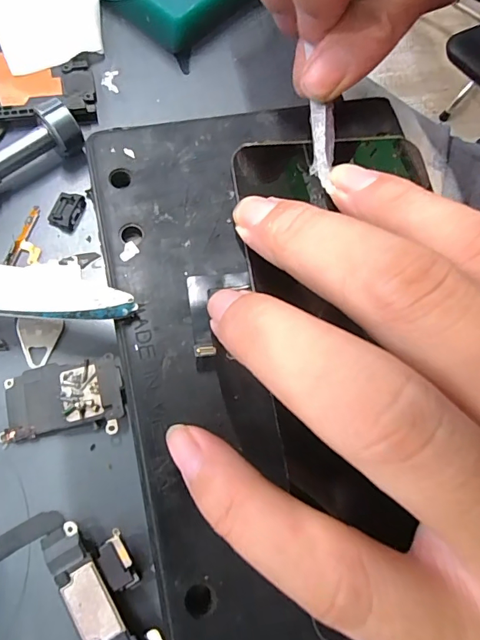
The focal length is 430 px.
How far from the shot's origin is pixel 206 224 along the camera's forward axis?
13.5 cm

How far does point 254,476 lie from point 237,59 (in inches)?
6.36

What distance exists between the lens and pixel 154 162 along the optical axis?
0.137m

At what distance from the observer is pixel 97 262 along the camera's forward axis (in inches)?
5.59

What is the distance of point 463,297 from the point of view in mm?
85

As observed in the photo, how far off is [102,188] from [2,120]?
53mm

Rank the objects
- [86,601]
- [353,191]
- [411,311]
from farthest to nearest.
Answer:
[353,191]
[86,601]
[411,311]

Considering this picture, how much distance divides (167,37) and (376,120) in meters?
0.087

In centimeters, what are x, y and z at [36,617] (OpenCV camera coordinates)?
(-5.4, 7.7, 11.1)

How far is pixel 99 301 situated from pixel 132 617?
3.25 inches

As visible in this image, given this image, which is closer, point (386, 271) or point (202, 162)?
point (386, 271)

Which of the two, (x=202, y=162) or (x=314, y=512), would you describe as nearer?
(x=314, y=512)

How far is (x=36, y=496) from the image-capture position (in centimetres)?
11.9

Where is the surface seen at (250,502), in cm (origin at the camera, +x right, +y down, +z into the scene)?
(0.1, 3.6, 8.9)

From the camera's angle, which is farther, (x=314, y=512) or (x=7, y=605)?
(x=7, y=605)

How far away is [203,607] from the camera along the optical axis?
10.5cm

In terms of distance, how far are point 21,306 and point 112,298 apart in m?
0.024

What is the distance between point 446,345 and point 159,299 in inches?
2.96

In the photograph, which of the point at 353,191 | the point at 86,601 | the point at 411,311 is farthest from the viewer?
the point at 353,191

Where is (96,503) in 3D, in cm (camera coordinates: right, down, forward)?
(-4.2, 5.2, 12.2)

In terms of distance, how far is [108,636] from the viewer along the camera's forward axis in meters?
0.109

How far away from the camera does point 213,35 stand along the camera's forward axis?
176 mm

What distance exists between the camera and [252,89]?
17.2 cm
